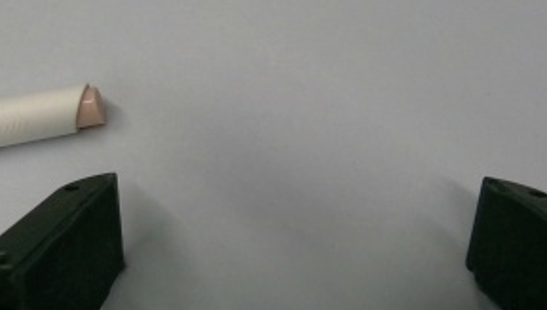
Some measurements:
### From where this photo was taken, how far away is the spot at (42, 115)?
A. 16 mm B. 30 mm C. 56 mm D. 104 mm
D.

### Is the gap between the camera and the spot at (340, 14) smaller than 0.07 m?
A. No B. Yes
A.

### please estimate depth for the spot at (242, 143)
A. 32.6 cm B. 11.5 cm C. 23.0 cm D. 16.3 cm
B.

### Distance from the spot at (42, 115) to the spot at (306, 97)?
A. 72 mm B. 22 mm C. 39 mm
A.

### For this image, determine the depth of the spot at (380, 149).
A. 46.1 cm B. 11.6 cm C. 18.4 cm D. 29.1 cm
B.

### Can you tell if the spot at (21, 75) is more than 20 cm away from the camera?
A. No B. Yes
A.

